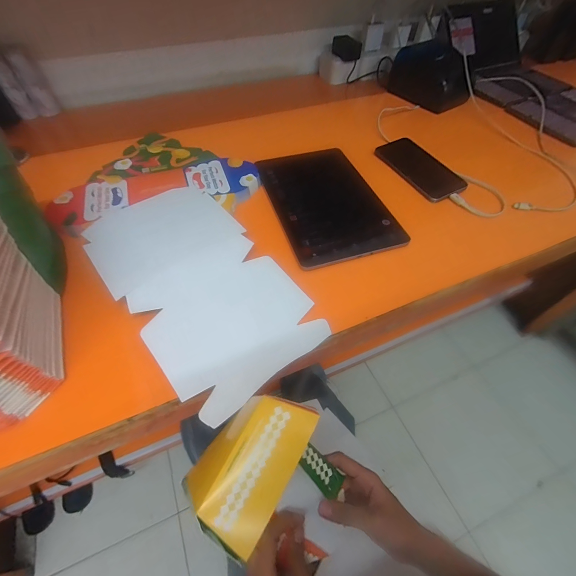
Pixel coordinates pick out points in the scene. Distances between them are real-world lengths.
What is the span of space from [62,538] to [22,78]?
1161 mm

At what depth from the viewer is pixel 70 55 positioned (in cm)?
58.1

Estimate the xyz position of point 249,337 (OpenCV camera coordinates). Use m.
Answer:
(-0.044, 0.056, 0.340)

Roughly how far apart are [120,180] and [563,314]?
1654 mm

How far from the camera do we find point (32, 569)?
2.677ft

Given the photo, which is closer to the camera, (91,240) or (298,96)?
(91,240)

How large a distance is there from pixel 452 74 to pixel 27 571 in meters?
1.619

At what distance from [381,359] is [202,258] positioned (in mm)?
921

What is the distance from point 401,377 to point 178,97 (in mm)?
1114

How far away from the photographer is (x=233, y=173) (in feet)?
1.567

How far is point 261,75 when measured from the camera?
29.04 inches

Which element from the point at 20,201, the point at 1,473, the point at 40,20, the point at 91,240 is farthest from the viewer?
the point at 40,20

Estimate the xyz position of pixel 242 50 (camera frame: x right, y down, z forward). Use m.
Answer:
(-0.106, -0.555, 0.696)

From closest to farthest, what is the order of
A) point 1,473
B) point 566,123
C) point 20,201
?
point 1,473
point 20,201
point 566,123

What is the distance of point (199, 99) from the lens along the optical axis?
0.734 meters

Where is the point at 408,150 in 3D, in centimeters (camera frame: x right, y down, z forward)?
(21.6, -24.5, 53.1)

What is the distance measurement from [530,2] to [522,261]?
0.848m

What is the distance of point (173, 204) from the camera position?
0.433 metres

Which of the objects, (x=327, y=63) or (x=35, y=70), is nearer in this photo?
(x=35, y=70)

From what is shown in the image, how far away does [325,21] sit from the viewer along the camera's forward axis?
69.0 centimetres

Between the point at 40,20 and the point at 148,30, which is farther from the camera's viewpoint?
the point at 148,30

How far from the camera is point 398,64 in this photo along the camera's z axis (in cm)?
68.2

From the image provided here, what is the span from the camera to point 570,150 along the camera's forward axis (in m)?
0.563
